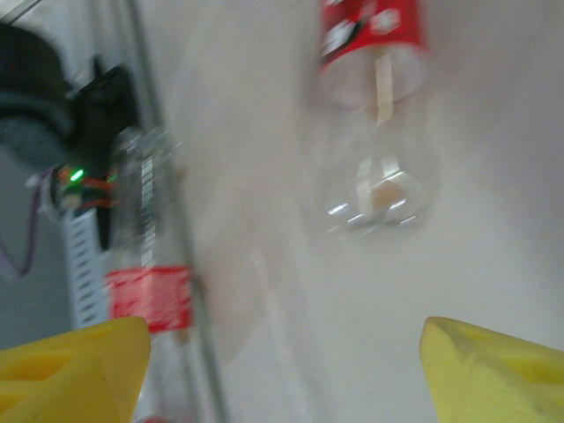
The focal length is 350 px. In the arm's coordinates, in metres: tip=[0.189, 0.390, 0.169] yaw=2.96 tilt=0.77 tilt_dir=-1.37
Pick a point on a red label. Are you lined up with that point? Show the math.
Red label: at (153, 294)
Spot straight below the gripper: (361, 310)
Gap right in the image ≈ -0.141 m
Gap up in the image ≈ 0.009 m
Image right, in the arm's axes = (cos(yaw), sin(yaw)) = (cos(2.96), sin(2.96)) = (-0.984, 0.181)
Image up, in the arm's axes = (-sin(yaw), cos(yaw)) = (-0.181, -0.984)
Move = gap right × image right + gap up × image up = -0.141 × (-0.984, 0.181) + 0.009 × (-0.181, -0.984) = (0.137, -0.034) m
Goal = tip + move = (0.189, 0.390) + (0.137, -0.034) = (0.326, 0.356) m
Distance to move = √(0.137² + (-0.034)²) = 0.141 m
Lined up (within 0.02 m)? 0.141 ≥ 0.02, so no
